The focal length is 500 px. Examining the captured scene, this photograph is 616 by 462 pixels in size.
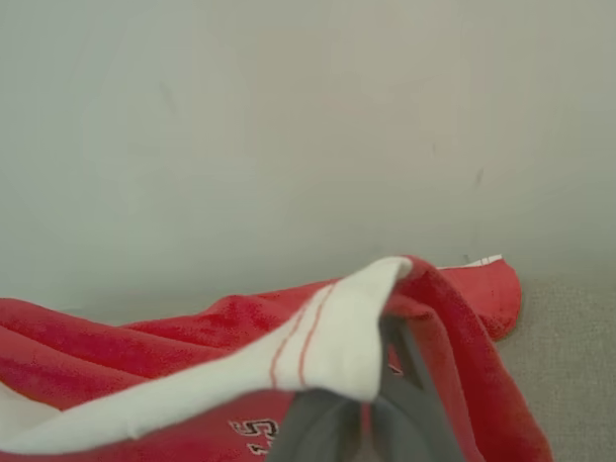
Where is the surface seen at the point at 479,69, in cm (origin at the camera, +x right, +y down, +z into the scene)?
(12.7, -12.1, 36.1)

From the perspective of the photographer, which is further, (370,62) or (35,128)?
(35,128)

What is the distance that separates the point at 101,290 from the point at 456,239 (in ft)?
1.695

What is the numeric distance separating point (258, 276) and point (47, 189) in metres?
0.271

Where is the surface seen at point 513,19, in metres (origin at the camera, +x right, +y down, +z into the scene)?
(0.141, -0.146, 0.332)

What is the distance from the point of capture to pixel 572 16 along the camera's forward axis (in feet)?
1.040

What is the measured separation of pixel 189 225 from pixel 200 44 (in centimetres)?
21.7

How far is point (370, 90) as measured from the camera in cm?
40.6

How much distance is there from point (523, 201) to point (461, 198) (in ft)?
0.177

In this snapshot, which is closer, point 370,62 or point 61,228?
point 370,62

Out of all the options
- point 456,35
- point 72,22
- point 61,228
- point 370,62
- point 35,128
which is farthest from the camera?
point 61,228

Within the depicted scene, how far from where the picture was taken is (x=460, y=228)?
17.96 inches

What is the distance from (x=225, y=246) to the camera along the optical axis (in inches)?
23.16

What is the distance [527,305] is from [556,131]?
15.9 cm

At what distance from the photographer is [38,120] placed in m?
0.570

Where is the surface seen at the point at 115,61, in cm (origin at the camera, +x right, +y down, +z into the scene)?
(-17.0, -15.2, 48.3)

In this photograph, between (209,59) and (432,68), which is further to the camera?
(209,59)

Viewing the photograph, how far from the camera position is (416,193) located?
0.450 meters

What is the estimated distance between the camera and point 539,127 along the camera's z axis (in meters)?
0.370

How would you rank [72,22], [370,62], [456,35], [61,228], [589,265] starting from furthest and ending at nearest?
1. [61,228]
2. [72,22]
3. [589,265]
4. [370,62]
5. [456,35]

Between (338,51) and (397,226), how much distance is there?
0.567 feet

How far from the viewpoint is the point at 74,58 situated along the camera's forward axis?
0.499 m

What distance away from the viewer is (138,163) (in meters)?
0.555
